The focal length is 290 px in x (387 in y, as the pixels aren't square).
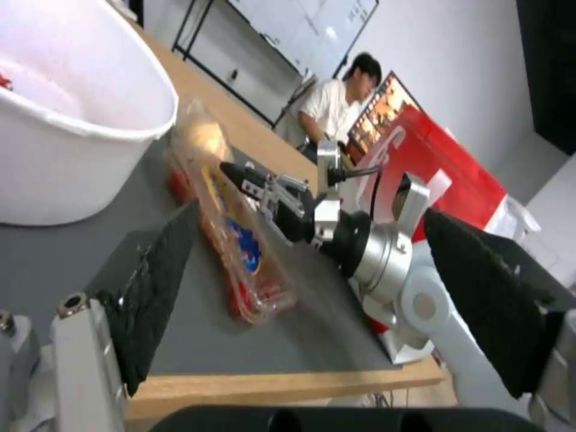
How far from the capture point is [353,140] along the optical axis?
5.468 ft

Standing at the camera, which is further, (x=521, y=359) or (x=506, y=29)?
(x=506, y=29)

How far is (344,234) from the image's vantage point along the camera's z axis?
13.88 inches

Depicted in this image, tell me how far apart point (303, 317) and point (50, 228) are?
10.74 inches

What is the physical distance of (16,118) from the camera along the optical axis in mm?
164

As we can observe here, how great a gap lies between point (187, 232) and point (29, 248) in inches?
6.70

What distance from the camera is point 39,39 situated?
0.965 ft

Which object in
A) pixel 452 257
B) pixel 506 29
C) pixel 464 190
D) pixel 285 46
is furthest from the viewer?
pixel 506 29

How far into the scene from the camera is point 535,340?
74 millimetres

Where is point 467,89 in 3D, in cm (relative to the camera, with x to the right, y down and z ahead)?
(264.4, -142.3, 430.7)

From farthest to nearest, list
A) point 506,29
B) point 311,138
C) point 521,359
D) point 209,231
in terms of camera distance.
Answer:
point 506,29 > point 311,138 > point 209,231 > point 521,359

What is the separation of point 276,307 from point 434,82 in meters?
4.490

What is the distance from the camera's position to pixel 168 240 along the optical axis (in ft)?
0.328

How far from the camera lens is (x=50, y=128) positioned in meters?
0.176

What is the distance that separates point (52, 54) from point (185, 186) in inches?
6.48

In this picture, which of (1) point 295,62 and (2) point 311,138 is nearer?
(2) point 311,138

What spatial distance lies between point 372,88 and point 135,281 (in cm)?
254.7

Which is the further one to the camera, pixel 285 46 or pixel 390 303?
pixel 285 46

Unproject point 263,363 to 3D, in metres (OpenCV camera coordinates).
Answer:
(-0.025, 0.108, 0.289)

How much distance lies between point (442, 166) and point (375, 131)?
4.213 feet

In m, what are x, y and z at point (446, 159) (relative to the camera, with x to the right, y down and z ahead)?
(0.239, -0.067, 0.442)

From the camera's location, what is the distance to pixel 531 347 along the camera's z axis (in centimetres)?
7.6

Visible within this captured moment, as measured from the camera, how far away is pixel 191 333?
0.258m
